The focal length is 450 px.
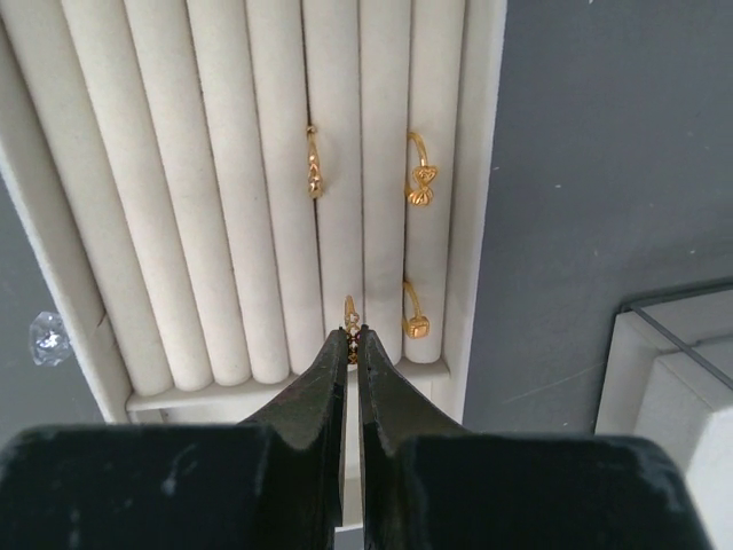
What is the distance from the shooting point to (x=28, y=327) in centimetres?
16.6

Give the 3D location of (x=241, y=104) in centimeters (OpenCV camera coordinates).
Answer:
(-3.6, -5.0, 12.9)

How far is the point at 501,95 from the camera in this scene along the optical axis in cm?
15.4

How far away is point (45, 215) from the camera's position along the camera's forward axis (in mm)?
125

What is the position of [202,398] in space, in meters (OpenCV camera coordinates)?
(-0.063, 0.045, 0.170)

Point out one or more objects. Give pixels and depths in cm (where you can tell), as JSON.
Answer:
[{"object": "beige ridged tray", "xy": [149, 172], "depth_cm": 13.4}, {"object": "small gold ring", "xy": [353, 313]}]

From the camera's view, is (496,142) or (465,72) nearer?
(465,72)

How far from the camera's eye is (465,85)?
0.440 ft

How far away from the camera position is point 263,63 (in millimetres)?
125

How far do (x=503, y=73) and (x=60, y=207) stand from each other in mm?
146

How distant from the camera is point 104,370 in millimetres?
154

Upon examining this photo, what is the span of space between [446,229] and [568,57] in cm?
7.1

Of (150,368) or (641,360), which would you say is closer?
(150,368)

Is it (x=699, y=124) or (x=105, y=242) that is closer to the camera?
(x=105, y=242)

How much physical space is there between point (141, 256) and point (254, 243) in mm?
37

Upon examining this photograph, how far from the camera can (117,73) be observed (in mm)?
120

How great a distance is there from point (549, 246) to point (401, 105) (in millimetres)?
91

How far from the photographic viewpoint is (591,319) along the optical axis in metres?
0.210
